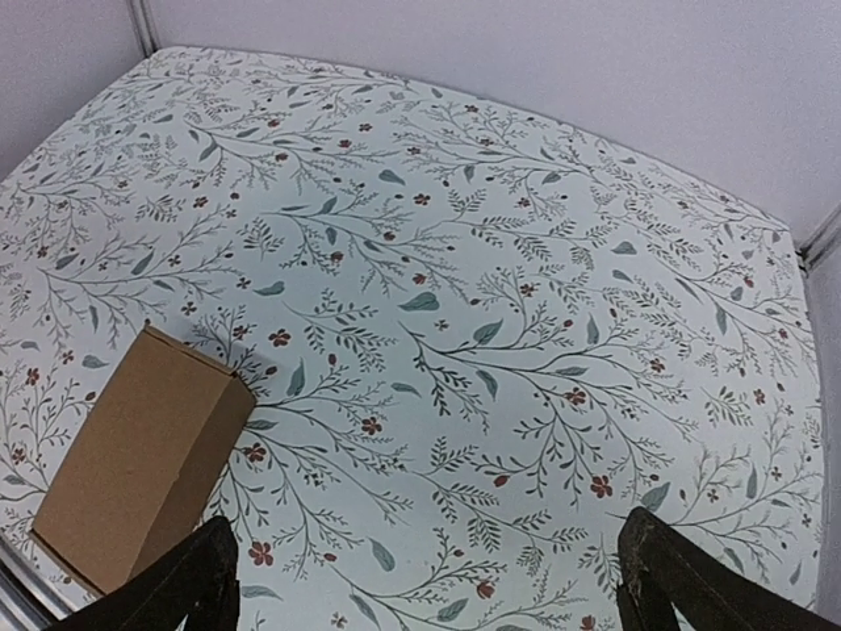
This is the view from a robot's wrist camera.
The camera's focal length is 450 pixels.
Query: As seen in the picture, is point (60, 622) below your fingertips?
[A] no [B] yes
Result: [B] yes
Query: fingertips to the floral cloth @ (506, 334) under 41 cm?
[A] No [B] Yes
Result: [B] Yes
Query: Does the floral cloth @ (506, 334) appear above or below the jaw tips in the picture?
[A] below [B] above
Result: [B] above
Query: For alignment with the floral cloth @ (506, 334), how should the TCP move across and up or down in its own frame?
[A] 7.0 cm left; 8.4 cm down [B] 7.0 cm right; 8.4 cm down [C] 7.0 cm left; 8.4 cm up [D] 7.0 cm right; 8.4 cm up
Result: [B] 7.0 cm right; 8.4 cm down
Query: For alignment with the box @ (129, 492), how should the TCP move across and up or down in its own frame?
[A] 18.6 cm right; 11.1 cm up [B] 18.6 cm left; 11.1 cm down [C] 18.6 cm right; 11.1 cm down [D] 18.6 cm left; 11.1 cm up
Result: [B] 18.6 cm left; 11.1 cm down
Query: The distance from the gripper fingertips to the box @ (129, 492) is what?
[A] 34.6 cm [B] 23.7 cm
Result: [B] 23.7 cm
